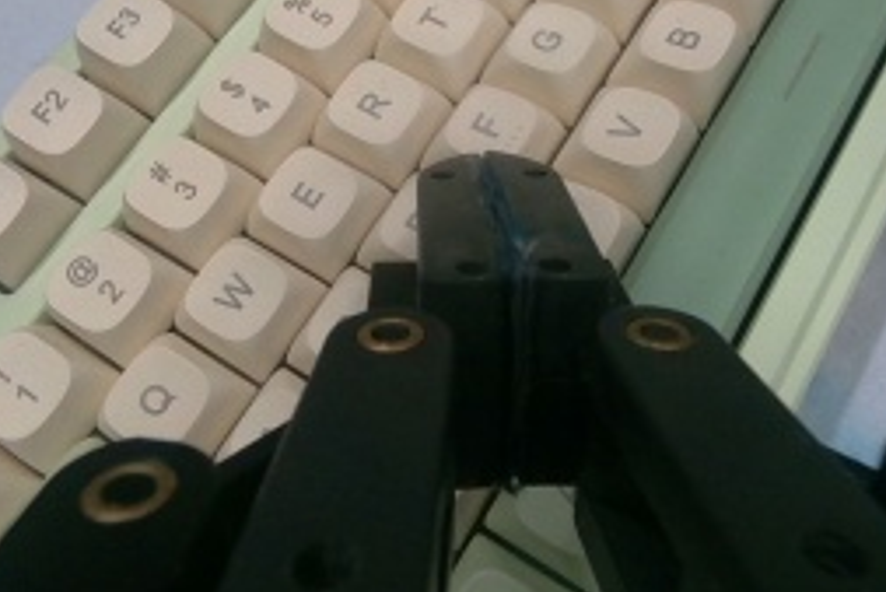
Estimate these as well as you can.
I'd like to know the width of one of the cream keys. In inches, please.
0.7 inches.
